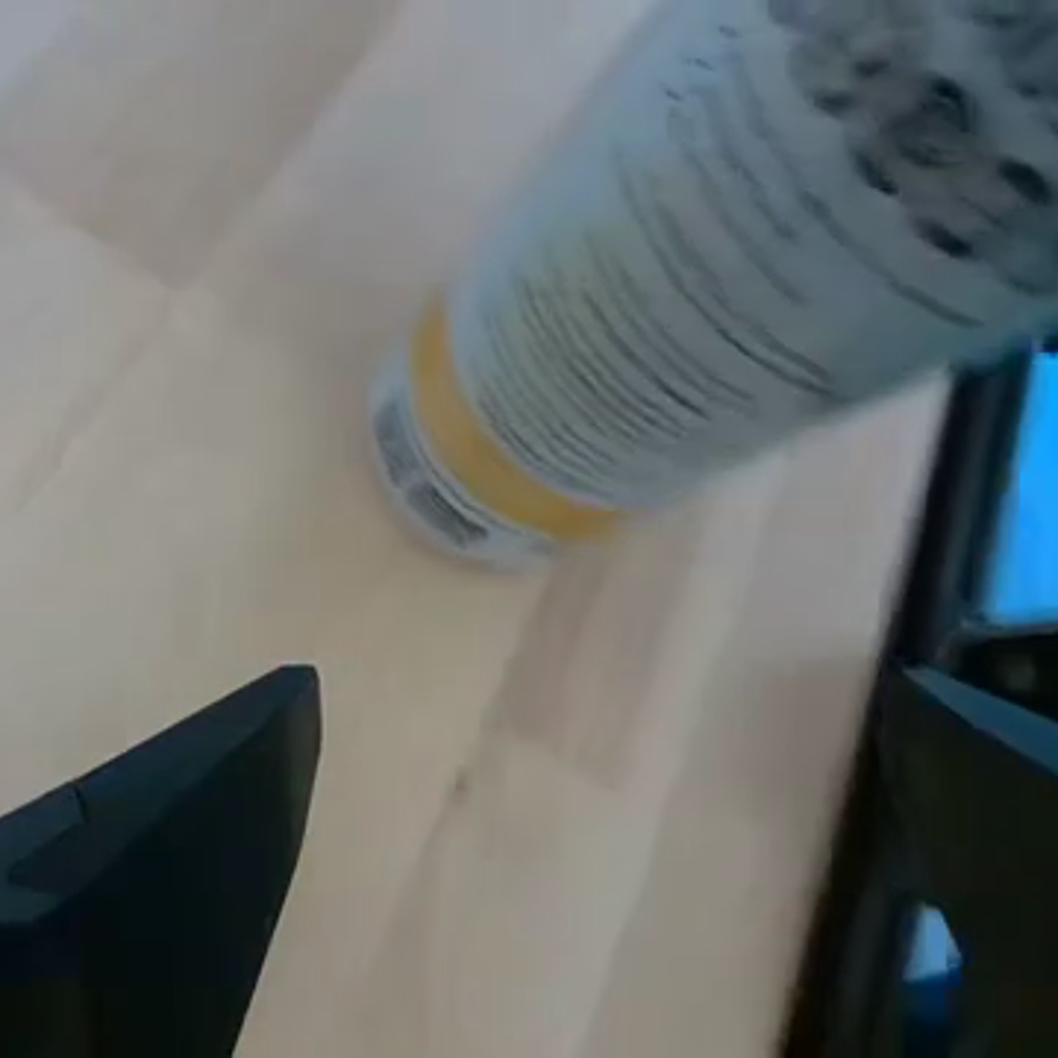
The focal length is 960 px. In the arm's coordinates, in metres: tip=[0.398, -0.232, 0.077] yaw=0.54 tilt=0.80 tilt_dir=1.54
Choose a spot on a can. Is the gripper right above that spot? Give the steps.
Can: pixel (739, 295)
Where the gripper would land: (357, 756)
Error right in the image ~ 0.004 m
Error up in the image ~ 0.041 m
Image right, in the arm's axes = (cos(yaw), sin(yaw)) = (cos(0.54), sin(0.54)) = (0.858, 0.514)
Image up, in the arm's axes = (-sin(yaw), cos(yaw)) = (-0.514, 0.858)
Move = error right * image right + error up * image up = 0.004 * (0.858, 0.514) + 0.041 * (-0.514, 0.858) = (-0.018, 0.037) m
Target = tip + move = (0.398, -0.232) + (-0.018, 0.037) = (0.380, -0.195) m
Distance to move = sqrt((-0.018)**2 + 0.037**2) = 0.041 m
Lined up (within 0.02 m)? 0.041 >= 0.02, so no
